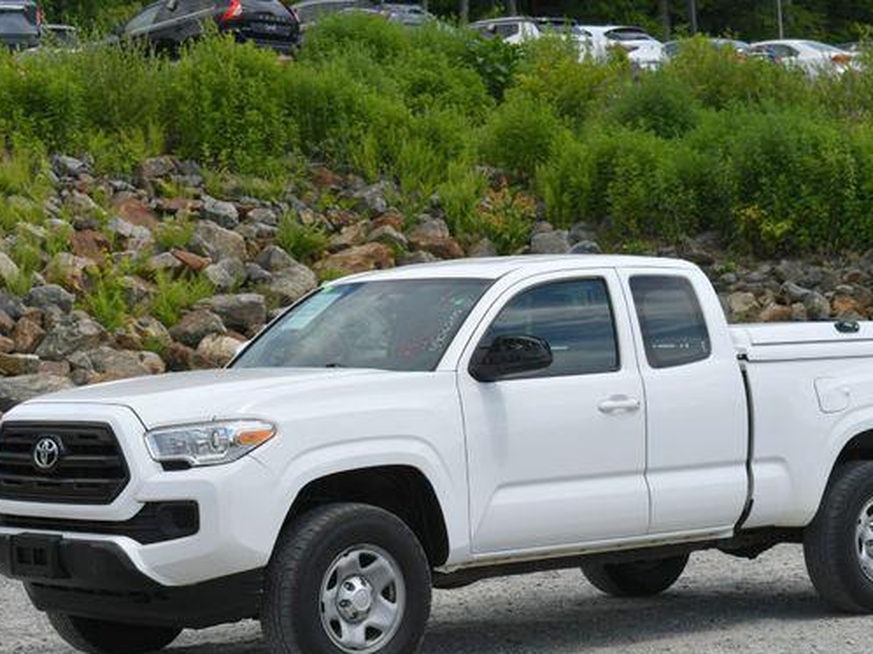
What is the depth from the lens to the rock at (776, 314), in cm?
2132.8
